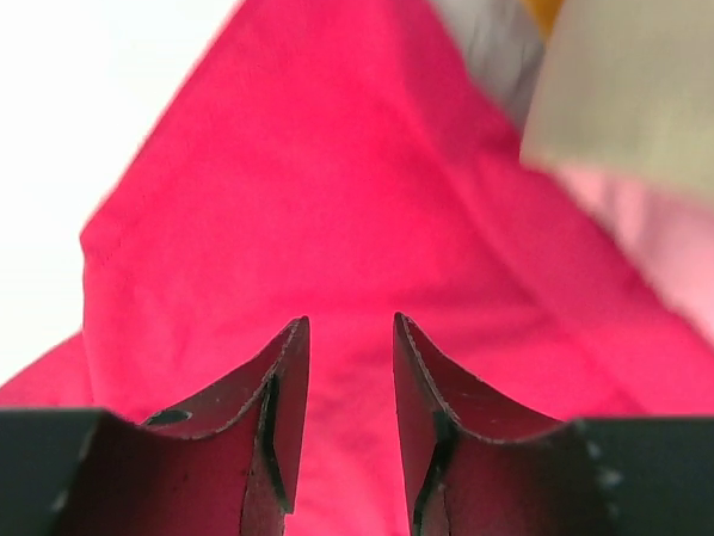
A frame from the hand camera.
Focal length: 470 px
which of the spot at pixel 247,417 and the spot at pixel 572,153 does the camera see from farther away the spot at pixel 572,153
Depth estimate for the spot at pixel 659,529, please. (Unit: cm) approx. 2.9 cm
Tell me how far into the scene the spot at pixel 32,305 sits, measured from the camera. (Unit: cm) approx. 24.6 cm
Depth estimate for the spot at pixel 153,73, please. (Unit: cm) approx. 19.0 cm
Tell me how far it is between the spot at pixel 293,306 and the spot at pixel 32,305. (Unit: cm) approx. 14.0 cm
